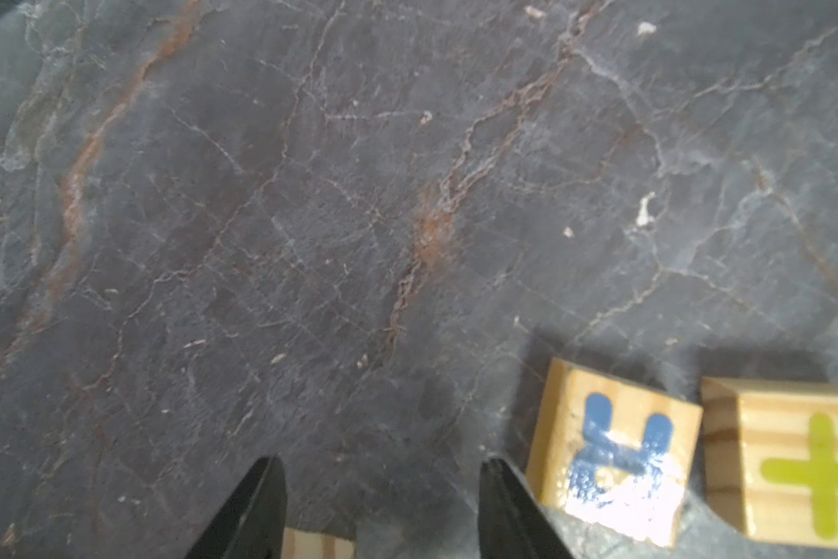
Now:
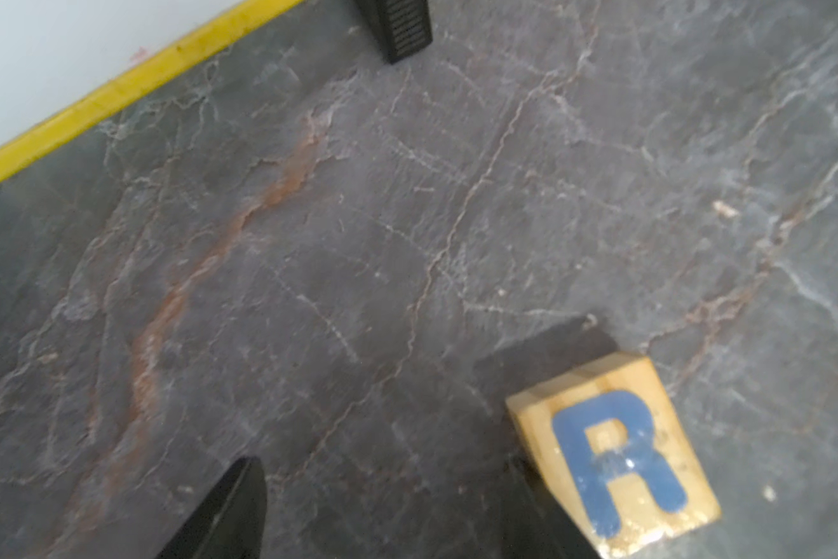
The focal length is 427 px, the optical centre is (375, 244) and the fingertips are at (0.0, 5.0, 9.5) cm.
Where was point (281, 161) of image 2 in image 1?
[171, 19]
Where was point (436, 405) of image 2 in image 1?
[306, 199]
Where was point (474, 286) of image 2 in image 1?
[333, 100]
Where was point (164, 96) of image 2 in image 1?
out of view
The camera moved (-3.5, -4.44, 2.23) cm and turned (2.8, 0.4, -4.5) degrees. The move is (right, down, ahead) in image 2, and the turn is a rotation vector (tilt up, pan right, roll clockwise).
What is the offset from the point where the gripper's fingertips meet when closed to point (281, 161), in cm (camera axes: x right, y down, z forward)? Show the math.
Match in image 1: (171, 19)
Lens distortion: small
Without the rotation = (171, 19) rotated by (-2.8, -0.4, 4.5) degrees = (190, 29)
Shift in y = 29 − 161 = -132 px
Pixels from centre = 29 − 244 = -215 px
Depth = (focal length × move down − pixels from centre × move ahead) ÷ shift = (427 × (-4.44) − (-215) × 2.23) ÷ (-132) = (-1895.88 − (-479.45)) ÷ (-132) = -1416.43 ÷ (-132) = 10.7 cm
Right of the camera = (x − centre x) × depth ÷ focal length = (281 − 375) × 10.7 ÷ 427 = -2.4 cm
Down from the camera = (y − centre y) × depth ÷ focal length = (161 − 244) × 10.7 ÷ 427 = -2.1 cm
Offset = (right, down, depth) − fingertips = (-2.4, -2.1, 10.7) − (0.0, 5.0, 9.5) = (-2.4, -7.1, 1.2) cm
Would the fingertips close on that exact spot? no
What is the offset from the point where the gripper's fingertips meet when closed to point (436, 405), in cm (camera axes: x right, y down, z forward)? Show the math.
Match in image 1: (306, 199)
Lens distortion: small
Without the rotation = (306, 199) rotated by (-2.8, -0.4, 4.5) degrees = (306, 215)
Shift in y = 215 − 405 = -190 px
Pixels from centre = 215 − 244 = -29 px
Depth = (focal length × move down − pixels from centre × move ahead) ÷ shift = (427 × (-4.44) − (-29) × 2.23) ÷ (-190) = (-1895.88 − (-64.67)) ÷ (-190) = -1831.21 ÷ (-190) = 9.6 cm
Right of the camera ≈ 1.4 cm
Down from the camera ≈ 3.4 cm
Offset = (right, down, depth) − fingertips = (1.4, 3.4, 9.6) − (0.0, 5.0, 9.5) = (1.4, -1.6, 0.1) cm
Would the fingertips close on that exact spot? maybe
